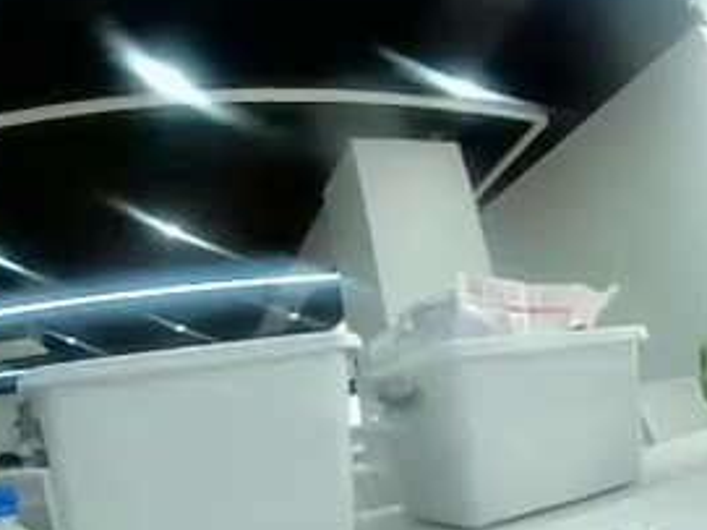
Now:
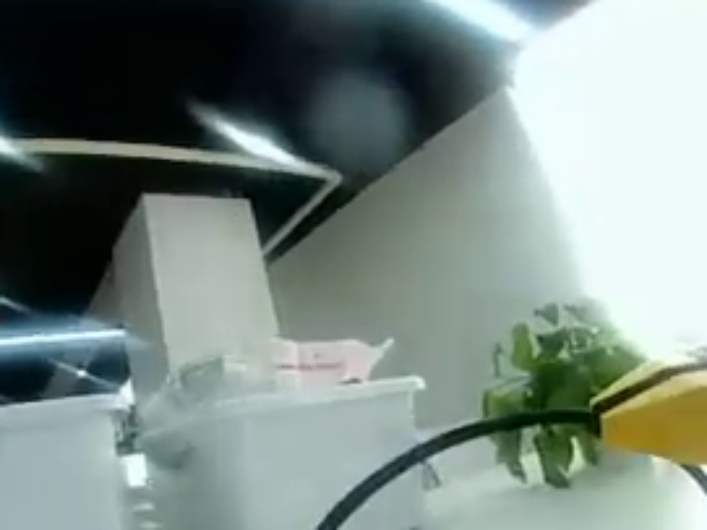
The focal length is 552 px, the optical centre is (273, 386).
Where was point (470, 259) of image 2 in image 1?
[680, 207]
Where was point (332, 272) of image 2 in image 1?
[543, 217]
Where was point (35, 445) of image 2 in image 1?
[263, 381]
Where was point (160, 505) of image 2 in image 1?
[377, 446]
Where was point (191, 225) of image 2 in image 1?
[400, 169]
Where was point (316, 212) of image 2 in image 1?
[527, 154]
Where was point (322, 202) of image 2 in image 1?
[531, 143]
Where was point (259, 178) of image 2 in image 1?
[464, 121]
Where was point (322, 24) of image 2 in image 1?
out of view
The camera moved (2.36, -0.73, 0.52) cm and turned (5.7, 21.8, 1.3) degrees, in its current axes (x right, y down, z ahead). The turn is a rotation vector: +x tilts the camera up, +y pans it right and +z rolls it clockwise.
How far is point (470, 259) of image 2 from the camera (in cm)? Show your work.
Match in image 1: (680, 207)
Lens distortion: too large to triangulate
Depth by eye ≈ 286.9 cm
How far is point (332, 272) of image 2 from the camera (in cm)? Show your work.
Match in image 1: (543, 217)
Lens distortion: too large to triangulate
Depth by eye ≈ 387.1 cm
